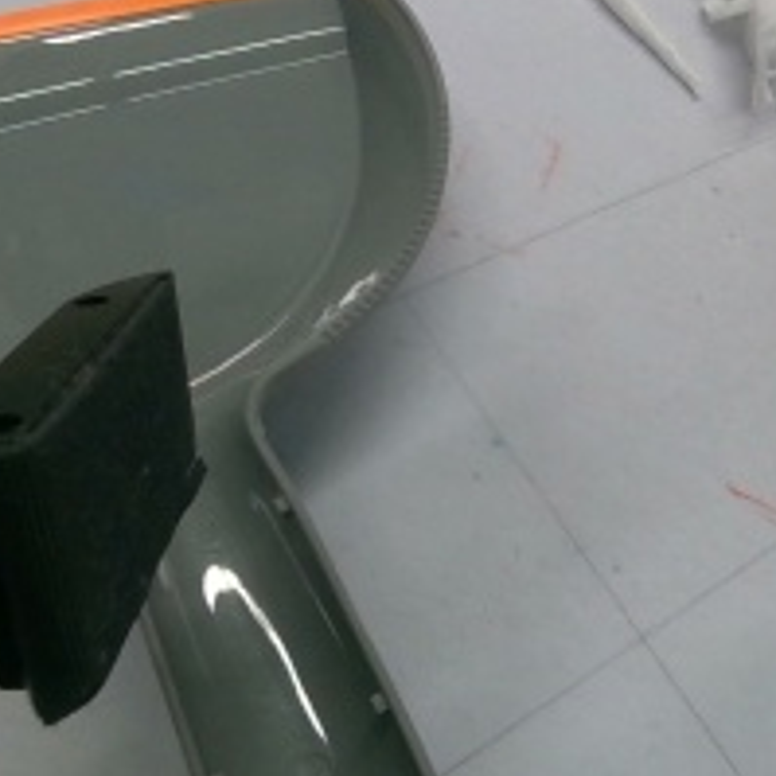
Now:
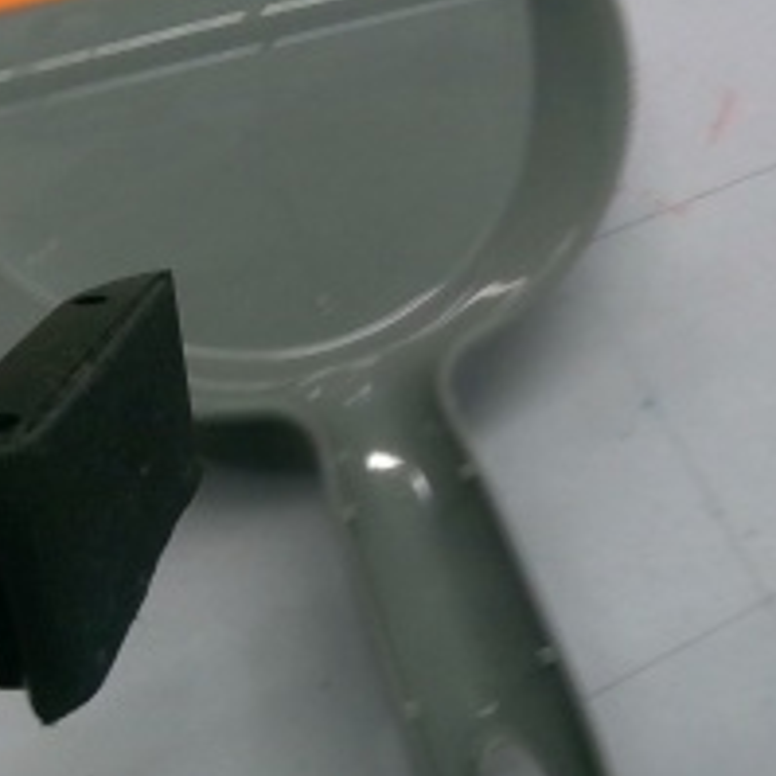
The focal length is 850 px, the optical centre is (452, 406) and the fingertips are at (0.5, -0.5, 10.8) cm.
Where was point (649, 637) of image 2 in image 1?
[518, 690]
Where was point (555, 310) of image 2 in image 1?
[390, 352]
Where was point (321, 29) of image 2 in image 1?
[157, 90]
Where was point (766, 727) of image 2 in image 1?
out of view
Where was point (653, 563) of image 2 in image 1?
[512, 607]
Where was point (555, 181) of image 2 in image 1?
[381, 215]
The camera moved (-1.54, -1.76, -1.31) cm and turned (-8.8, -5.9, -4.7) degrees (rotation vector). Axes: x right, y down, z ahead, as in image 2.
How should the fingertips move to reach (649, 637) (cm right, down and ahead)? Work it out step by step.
Same point in image 1: (518, 690)
Lens distortion: small
Corrected for the turn = (518, 690) rotated by (8.8, 5.9, 4.7) degrees = (585, 561)
Parallax in y = 561 - 637 = -76 px
Pixels from centre = 561 - 406 = 155 px
Depth = (focal length * move down - pixels from centre * move ahead) / parallax = (850 * (-1.76) - 155 * (-1.31)) / (-76) = (-1496 - (-203.05)) / (-76) = -1292.95 / (-76) = 17.0 cm
Right of the camera = (x - centre x) * depth / focal length = (649 - 452) * 17.0 / 850 = 3.9 cm
Down from the camera = (y - centre y) * depth / focal length = (637 - 406) * 17.0 / 850 = 4.6 cm
From the fingertips = (right, down, depth) - fingertips = (3.9, 4.6, 17.0) - (0.5, -0.5, 10.8) = (3.4, 5.1, 6.2) cm
Between the fingers? no
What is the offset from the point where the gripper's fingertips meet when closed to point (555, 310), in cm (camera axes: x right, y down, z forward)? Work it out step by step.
Same point in image 1: (390, 352)
Lens distortion: small
Corrected for the turn = (390, 352) rotated by (8.8, 5.9, 4.7) degrees = (487, 217)
Parallax in y = 217 - 310 = -93 px
Pixels from centre = 217 - 406 = -189 px
Depth = (focal length * move down - pixels from centre * move ahead) / parallax = (850 * (-1.76) - (-189) * (-1.31)) / (-93) = (-1496 - 247.59) / (-93) = -1743.59 / (-93) = 18.7 cm
Right of the camera = (x - centre x) * depth / focal length = (555 - 452) * 18.7 / 850 = 2.3 cm
Down from the camera = (y - centre y) * depth / focal length = (310 - 406) * 18.7 / 850 = -2.1 cm
From the fingertips = (right, down, depth) - fingertips = (2.3, -2.1, 18.7) - (0.5, -0.5, 10.8) = (1.8, -1.6, 7.9) cm
Between the fingers? no
